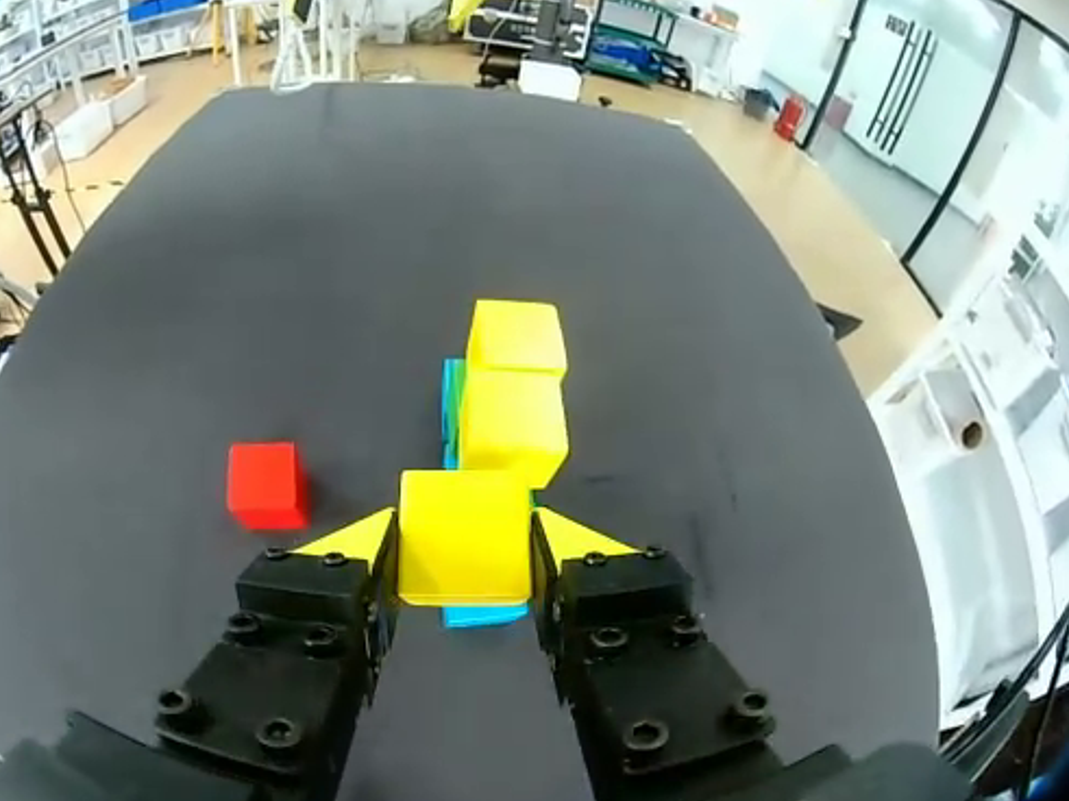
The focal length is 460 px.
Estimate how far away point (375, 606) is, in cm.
7.5
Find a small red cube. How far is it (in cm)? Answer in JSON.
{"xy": [266, 493], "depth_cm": 16.6}
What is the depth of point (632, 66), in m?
3.375
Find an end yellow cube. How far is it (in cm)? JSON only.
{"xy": [514, 336], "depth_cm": 15.7}
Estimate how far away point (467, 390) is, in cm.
14.6
